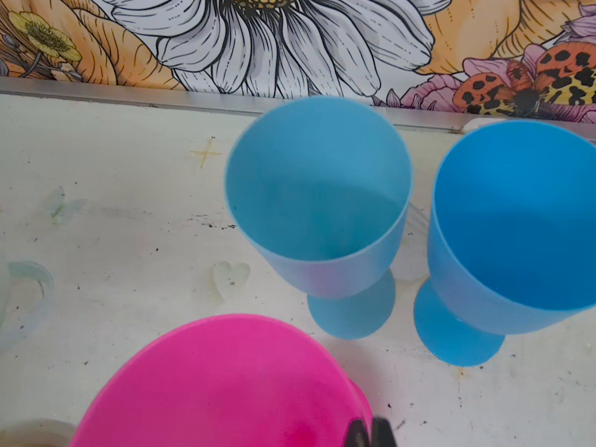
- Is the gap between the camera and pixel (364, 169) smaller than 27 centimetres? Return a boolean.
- true
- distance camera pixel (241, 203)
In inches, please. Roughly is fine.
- 7 inches from the camera.
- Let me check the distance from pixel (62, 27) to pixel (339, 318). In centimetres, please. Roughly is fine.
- About 42 centimetres, straight-line.
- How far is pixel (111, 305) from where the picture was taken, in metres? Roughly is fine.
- Close to 0.35 metres.
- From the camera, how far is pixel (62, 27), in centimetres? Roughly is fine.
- 45 centimetres.
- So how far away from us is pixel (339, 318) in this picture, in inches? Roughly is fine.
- That's 12 inches.
